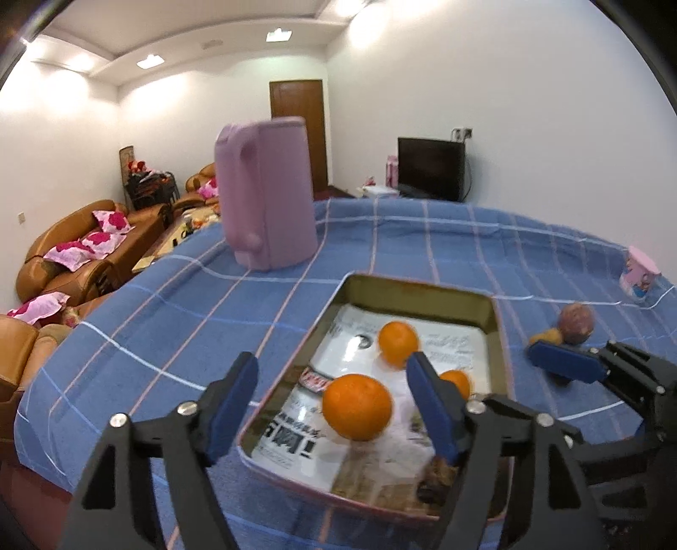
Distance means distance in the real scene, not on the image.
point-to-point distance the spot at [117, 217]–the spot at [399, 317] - 3103 millimetres
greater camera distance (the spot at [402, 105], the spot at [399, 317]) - the spot at [402, 105]
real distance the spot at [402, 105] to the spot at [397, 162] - 602 millimetres
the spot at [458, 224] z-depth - 403 millimetres
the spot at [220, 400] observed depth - 78 millimetres
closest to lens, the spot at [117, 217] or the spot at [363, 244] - the spot at [363, 244]
